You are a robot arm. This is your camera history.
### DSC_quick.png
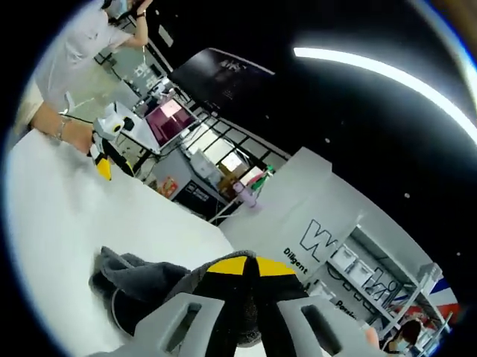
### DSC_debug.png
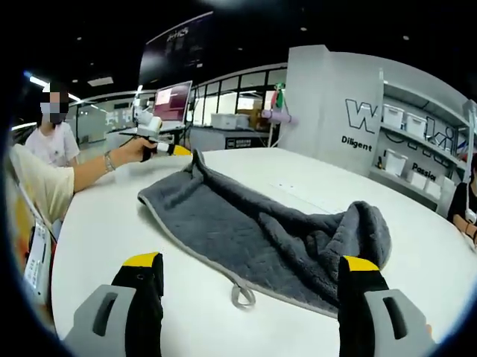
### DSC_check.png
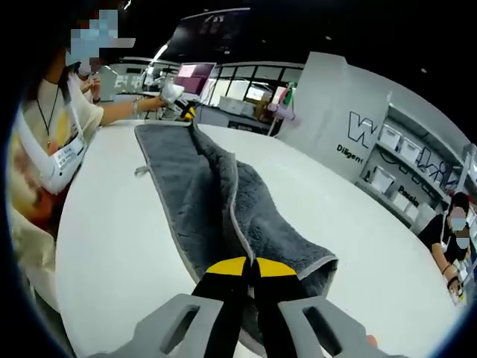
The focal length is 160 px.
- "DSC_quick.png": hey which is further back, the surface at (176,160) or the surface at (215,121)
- the surface at (215,121)
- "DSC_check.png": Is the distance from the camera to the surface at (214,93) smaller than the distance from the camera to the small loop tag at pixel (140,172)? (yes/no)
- no
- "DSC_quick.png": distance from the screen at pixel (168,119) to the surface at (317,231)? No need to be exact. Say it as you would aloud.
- two hundred fifty centimetres
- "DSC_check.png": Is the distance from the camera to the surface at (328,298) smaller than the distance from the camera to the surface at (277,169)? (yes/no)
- yes
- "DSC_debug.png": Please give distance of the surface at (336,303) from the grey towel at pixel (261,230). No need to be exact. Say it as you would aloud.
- seventeen centimetres
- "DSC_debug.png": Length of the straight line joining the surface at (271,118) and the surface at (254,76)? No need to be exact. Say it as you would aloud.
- two hundred fifty-four centimetres
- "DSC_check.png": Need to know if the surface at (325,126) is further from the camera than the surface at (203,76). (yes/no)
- yes
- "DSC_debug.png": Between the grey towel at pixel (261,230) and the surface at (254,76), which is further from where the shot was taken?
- the surface at (254,76)
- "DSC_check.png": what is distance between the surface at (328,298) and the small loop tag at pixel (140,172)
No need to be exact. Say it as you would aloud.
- thirty-seven centimetres
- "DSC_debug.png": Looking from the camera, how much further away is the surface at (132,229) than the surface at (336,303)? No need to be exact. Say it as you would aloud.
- eight centimetres
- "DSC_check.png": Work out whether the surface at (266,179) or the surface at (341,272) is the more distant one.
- the surface at (266,179)
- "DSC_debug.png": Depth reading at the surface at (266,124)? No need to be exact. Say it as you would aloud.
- two hundred seventy-eight centimetres
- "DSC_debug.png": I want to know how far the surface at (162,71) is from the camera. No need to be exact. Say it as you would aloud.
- sixty-one centimetres
